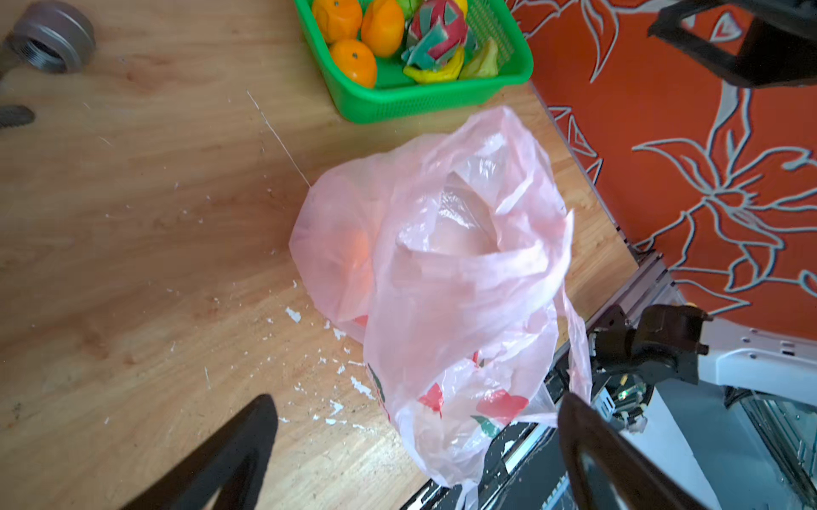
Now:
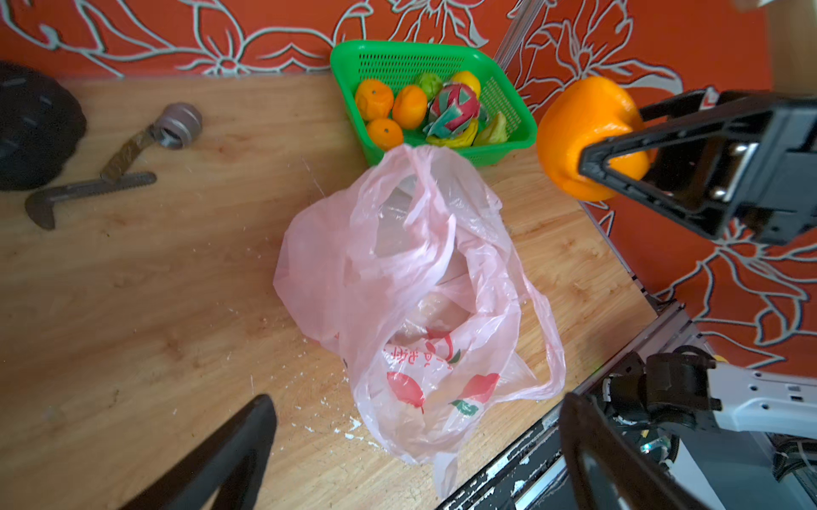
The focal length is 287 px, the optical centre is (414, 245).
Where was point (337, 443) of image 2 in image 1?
[317, 431]
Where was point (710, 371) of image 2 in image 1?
[705, 324]
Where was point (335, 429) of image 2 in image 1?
[314, 416]
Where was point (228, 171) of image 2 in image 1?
[144, 108]
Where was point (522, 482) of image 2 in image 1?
[512, 442]
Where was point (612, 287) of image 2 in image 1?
[599, 240]
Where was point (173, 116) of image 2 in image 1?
[45, 23]
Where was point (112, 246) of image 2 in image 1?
out of view
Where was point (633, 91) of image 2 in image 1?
[639, 16]
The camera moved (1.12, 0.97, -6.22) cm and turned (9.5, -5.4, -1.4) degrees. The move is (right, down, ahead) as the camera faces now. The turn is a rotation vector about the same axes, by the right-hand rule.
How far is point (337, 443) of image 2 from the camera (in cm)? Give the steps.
Match in image 1: (317, 431)
Lens distortion: small, but non-square pixels can throw off triangulation
Depth ≈ 34.2 cm
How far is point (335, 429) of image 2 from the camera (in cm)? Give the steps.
Match in image 1: (314, 416)
Lens distortion: small, but non-square pixels can throw off triangulation
Depth ≈ 34.7 cm
